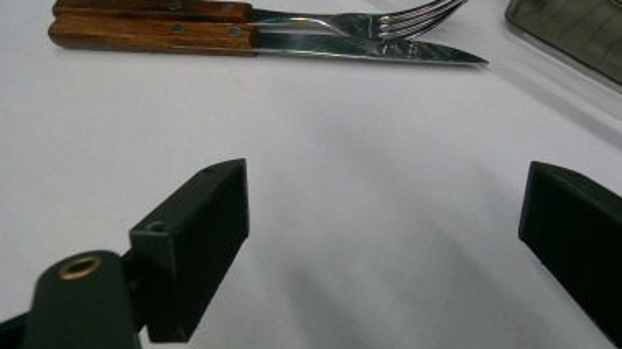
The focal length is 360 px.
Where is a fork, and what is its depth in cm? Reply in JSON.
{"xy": [272, 12], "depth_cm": 17.8}
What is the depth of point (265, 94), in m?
0.156
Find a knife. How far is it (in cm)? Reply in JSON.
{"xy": [272, 38], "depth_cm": 16.8}
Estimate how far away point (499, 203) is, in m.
0.126
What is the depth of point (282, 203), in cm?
12.7
